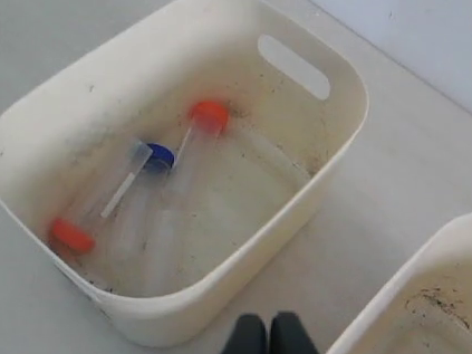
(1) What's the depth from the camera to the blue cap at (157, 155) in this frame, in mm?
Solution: Maybe 481 millimetres.
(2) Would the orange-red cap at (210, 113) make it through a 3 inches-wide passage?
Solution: Yes.
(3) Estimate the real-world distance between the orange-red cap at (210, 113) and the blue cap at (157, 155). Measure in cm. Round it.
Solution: About 7 centimetres apart.
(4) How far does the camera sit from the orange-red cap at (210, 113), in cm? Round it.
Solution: It's 52 centimetres away.
